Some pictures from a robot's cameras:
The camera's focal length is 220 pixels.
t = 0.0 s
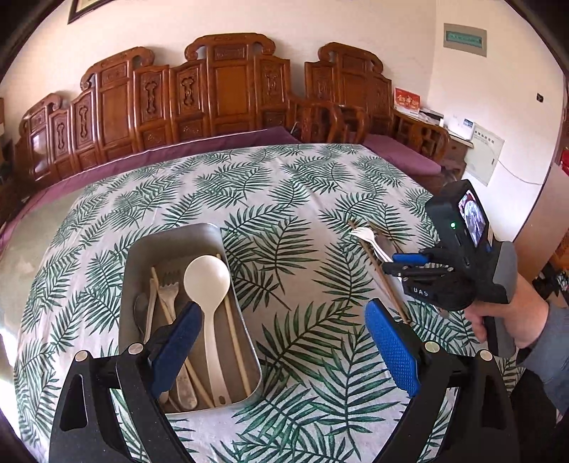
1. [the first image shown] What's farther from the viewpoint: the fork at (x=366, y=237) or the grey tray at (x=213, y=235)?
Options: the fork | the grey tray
the fork
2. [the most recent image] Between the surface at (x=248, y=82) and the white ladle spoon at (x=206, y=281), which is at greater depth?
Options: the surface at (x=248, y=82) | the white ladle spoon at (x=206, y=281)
the surface at (x=248, y=82)
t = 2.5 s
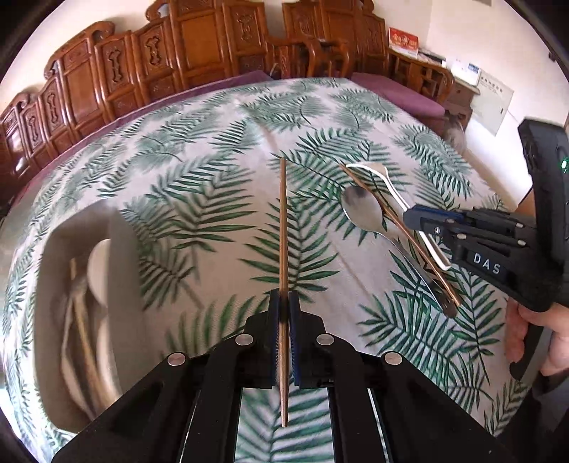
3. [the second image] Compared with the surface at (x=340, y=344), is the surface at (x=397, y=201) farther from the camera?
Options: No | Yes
Yes
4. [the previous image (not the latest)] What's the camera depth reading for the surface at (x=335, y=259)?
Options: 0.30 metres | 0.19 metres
0.30 metres
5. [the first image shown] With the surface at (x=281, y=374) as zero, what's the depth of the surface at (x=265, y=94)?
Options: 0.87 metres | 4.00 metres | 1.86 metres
0.87 metres
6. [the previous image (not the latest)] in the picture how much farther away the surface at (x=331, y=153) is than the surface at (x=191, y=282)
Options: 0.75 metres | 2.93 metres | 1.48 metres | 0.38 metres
0.38 metres
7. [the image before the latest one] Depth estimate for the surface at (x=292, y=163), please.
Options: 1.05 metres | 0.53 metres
0.53 metres
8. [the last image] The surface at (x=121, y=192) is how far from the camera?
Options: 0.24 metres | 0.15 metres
0.24 metres
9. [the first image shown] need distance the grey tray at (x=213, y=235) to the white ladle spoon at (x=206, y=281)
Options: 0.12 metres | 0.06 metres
0.06 metres
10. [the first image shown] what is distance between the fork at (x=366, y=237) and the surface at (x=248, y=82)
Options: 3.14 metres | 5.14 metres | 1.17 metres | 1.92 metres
1.17 metres
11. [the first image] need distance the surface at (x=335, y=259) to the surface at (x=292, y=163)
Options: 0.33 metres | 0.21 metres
0.33 metres
